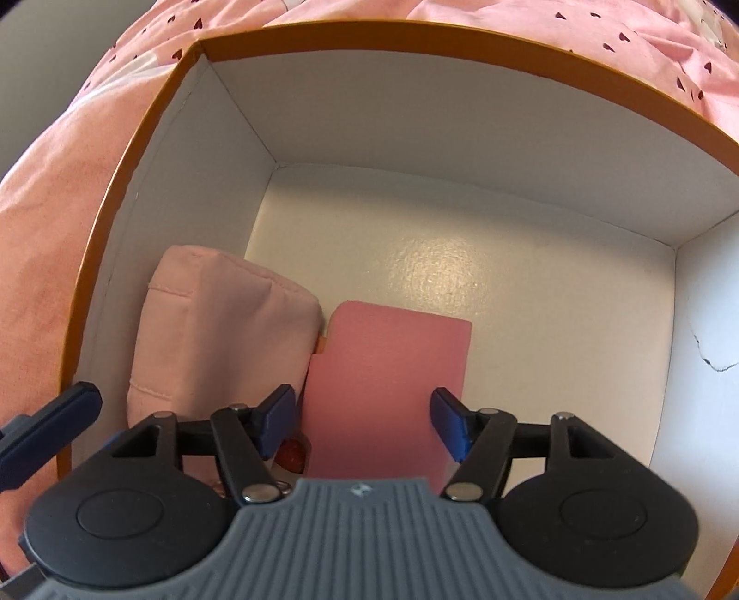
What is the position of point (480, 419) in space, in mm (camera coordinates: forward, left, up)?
(96, -34, -31)

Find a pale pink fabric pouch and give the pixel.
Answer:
(217, 323)

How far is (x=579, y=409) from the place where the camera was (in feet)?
0.479

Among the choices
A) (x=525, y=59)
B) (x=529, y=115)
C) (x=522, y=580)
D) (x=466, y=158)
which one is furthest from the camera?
(x=466, y=158)

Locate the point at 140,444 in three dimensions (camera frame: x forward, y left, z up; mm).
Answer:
(69, 55, -32)

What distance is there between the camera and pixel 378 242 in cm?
18.1

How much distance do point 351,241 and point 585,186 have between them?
5.06 inches

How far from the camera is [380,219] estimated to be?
18.3 cm

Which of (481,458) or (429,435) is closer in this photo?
(481,458)

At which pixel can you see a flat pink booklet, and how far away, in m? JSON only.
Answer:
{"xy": [393, 383], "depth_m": 0.154}

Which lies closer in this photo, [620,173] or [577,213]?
[620,173]

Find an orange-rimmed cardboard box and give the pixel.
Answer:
(139, 153)

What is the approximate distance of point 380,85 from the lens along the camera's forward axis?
0.128 metres

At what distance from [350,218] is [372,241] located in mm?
19

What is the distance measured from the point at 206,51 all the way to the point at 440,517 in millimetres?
188

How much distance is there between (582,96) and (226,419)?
168 mm

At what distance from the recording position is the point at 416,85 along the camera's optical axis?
12.4 centimetres

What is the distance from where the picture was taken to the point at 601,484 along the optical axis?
0.165 feet

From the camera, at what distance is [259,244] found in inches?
7.41

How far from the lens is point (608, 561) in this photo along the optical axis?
0.109 feet
